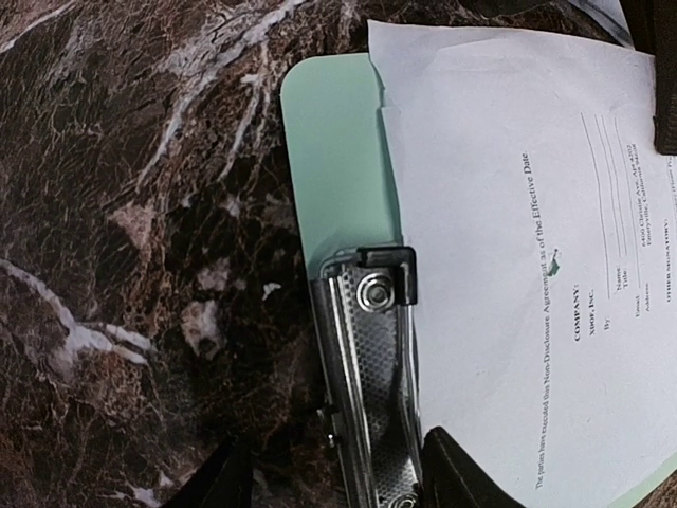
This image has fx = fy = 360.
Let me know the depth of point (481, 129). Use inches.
4.1 inches

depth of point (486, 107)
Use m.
0.106 metres

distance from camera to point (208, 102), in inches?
3.8 inches

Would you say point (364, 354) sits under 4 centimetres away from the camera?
no

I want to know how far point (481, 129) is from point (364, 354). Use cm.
7.9 centimetres

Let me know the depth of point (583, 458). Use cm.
10.9 centimetres

